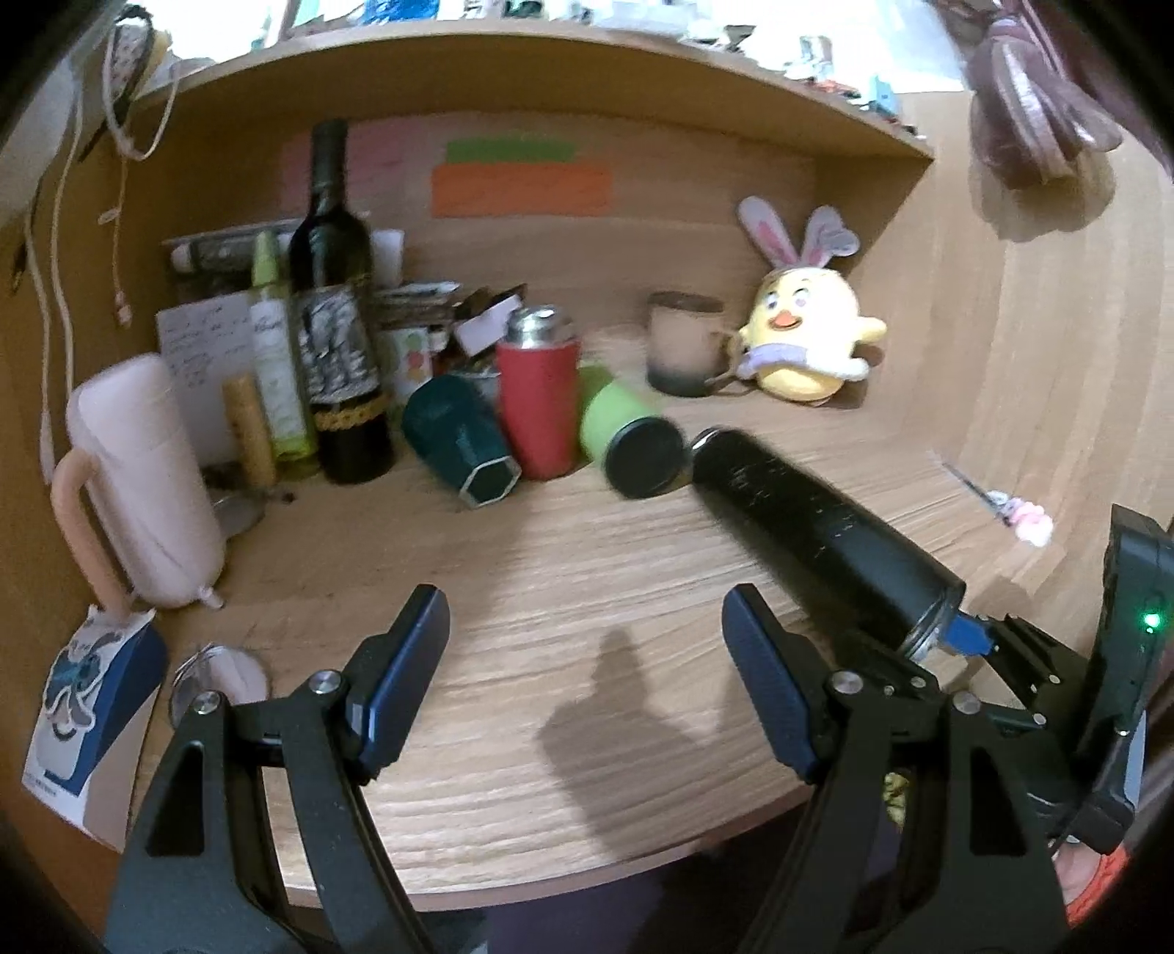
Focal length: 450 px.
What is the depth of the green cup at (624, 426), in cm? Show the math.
True span ≈ 5.5 cm
Edges: (595, 463), (643, 404)
Span in pixels = √((643 − 595)² + (463 − 404)²) = 76 px
Distance = focal length × true span ÷ span in pixels = 450 × 5.5 ÷ 76 = 32.6 cm
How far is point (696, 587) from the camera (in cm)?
25.4
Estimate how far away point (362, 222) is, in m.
0.273
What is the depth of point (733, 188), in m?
0.488
